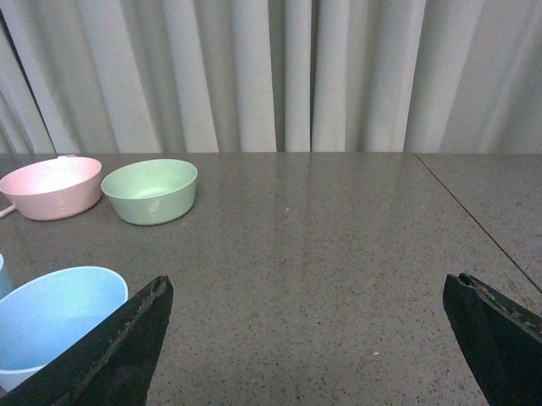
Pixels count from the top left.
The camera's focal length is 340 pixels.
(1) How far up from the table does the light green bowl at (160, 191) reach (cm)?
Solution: About 4.5 centimeters.
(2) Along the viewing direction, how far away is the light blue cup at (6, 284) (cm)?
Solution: About 23.0 centimeters.
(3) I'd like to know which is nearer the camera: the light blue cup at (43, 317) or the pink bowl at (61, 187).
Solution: The light blue cup.
